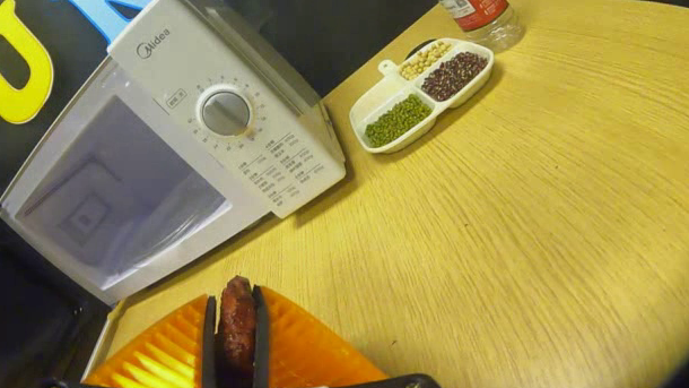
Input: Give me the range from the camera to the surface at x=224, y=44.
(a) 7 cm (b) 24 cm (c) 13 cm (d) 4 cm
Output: (b)
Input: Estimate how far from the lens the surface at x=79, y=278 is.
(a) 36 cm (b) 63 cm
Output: (a)
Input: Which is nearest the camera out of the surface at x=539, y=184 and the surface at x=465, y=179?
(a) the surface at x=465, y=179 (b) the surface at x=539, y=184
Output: (b)
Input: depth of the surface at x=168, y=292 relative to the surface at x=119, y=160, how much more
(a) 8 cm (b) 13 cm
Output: (a)
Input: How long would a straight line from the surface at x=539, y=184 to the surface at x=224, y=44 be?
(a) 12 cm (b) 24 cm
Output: (b)
